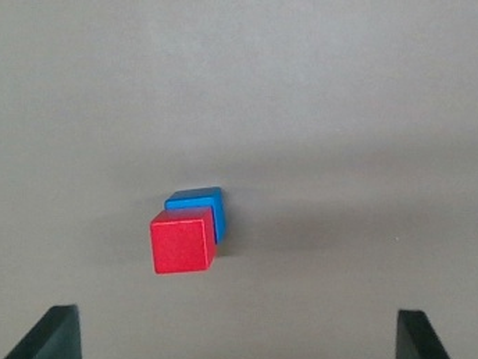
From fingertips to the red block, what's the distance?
33 centimetres.
